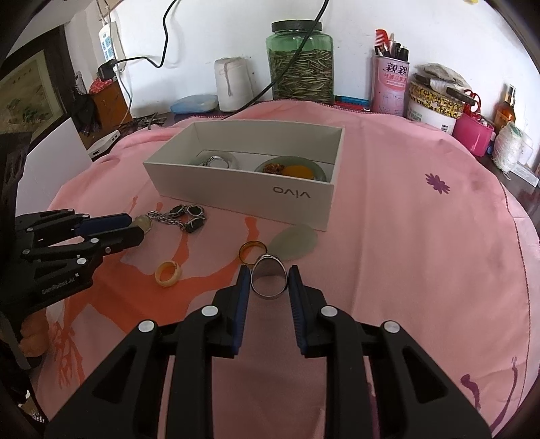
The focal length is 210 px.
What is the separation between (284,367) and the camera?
0.10 meters

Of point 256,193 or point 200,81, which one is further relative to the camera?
point 200,81

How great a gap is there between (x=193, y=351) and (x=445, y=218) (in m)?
0.22

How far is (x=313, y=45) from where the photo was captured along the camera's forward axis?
22.5cm

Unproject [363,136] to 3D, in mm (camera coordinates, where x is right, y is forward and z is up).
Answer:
(132, 247, 117)

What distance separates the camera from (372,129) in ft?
0.85

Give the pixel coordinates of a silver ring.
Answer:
(268, 280)

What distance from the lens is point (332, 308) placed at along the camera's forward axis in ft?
0.25

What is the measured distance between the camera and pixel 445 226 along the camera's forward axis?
0.14 metres

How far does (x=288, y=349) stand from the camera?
0.10m

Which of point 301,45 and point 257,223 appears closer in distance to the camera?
point 257,223

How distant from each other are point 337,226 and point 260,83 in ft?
1.24

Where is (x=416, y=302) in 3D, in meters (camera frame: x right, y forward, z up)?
(0.101, 0.106, -0.055)

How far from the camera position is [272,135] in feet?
0.70

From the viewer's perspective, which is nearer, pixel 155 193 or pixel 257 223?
pixel 257 223

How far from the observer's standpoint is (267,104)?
0.963 feet

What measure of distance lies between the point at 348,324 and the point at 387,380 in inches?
1.09

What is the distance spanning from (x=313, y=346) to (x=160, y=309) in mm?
117
